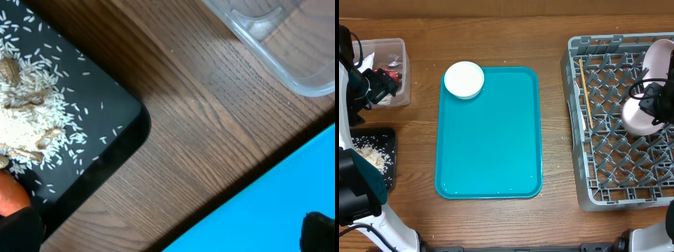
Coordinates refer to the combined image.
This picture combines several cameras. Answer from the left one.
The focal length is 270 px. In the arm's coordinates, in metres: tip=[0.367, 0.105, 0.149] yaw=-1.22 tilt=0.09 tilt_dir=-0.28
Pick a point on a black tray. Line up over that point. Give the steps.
Black tray: at (104, 117)
Where the gripper would land: (163, 96)
Offset right in the picture ≈ -0.052 m
Offset up in the picture ≈ -0.019 m
Picture right, in the arm's axes = (cos(yaw), sin(yaw)) = (cos(-1.22), sin(-1.22)) = (0.344, -0.939)
Picture up, in the arm's axes = (-sin(yaw), cos(yaw)) = (0.939, 0.344)
Move = offset right × picture right + offset up × picture up = -0.052 × (0.344, -0.939) + (-0.019) × (0.939, 0.344) = (-0.036, 0.042) m
New position = tip + move = (0.367, 0.105) + (-0.036, 0.042) = (0.331, 0.147) m
Length of the move = √((-0.036)² + 0.042²) = 0.055 m
Lined up to begin with (within 0.02 m)? 0.055 ≥ 0.02, so no
